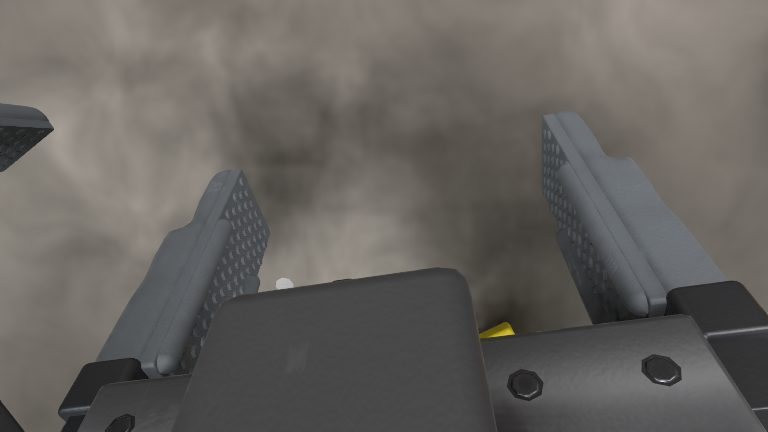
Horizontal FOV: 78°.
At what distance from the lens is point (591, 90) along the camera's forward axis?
22.0cm

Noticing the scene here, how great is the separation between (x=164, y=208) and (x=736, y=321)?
9.62 inches

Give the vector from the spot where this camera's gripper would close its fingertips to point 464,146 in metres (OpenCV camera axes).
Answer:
(0.035, -0.021, 0.072)

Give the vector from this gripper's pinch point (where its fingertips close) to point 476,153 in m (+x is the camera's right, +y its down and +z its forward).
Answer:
(0.041, -0.018, 0.072)

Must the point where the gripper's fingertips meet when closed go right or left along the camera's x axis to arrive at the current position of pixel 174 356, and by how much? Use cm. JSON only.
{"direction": "left", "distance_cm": 4.7}

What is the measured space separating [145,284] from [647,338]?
0.107 m

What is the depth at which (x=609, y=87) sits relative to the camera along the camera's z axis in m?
0.219

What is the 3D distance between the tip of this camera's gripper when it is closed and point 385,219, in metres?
0.082

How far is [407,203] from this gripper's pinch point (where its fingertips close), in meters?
0.079

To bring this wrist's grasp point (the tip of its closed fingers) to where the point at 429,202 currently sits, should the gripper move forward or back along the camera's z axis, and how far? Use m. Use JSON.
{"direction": "forward", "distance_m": 0.077}

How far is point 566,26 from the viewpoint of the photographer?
218 mm

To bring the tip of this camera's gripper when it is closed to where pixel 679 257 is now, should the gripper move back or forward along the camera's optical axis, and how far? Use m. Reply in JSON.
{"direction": "back", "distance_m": 0.068}

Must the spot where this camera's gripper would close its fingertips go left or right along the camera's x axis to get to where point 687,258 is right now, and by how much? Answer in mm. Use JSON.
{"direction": "right", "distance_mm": 53}

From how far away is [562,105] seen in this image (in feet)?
0.730

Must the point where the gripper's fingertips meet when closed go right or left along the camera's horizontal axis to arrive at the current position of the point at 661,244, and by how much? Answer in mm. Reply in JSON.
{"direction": "right", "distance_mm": 50}

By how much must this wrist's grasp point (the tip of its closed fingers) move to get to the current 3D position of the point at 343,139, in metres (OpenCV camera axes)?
(-0.023, -0.025, 0.078)

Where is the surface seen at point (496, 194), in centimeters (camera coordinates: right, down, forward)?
(5.4, -1.0, 23.1)

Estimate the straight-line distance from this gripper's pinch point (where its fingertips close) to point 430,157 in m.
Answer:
0.078

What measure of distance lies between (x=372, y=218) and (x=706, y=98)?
16.2 cm

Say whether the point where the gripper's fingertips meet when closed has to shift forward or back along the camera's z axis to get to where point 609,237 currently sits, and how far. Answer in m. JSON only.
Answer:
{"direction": "back", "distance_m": 0.059}
